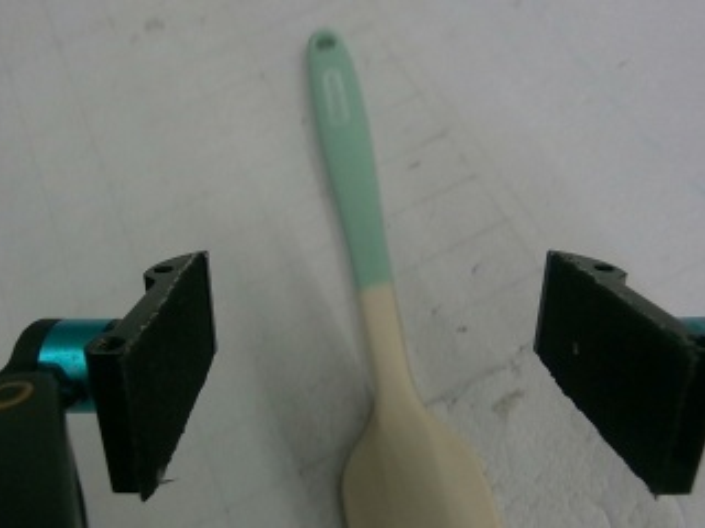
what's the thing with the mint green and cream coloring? a spatula
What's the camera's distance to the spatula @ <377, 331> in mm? The distance between the lens and the spatula @ <377, 331> is 149 mm.
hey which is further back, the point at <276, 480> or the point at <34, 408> Between the point at <34, 408> and the point at <276, 480>, the one that lies farther from the camera is the point at <276, 480>.
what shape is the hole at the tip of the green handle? round, roughly oval
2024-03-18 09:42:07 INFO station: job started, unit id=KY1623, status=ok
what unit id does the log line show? KY1623
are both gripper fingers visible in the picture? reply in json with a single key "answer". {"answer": "yes"}
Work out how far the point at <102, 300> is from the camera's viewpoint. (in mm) Measured from the camera, the point at <102, 300> is 157 mm away.
